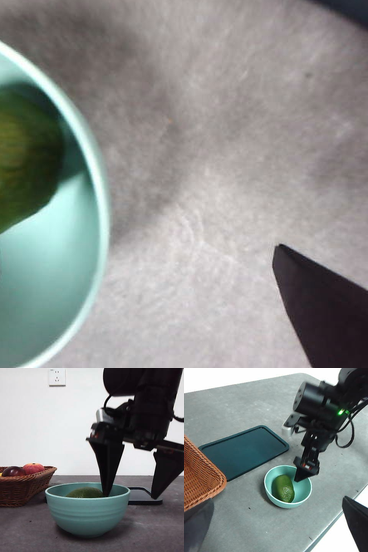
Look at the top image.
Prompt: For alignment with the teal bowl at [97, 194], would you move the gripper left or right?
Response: Left, as far as I can tell.

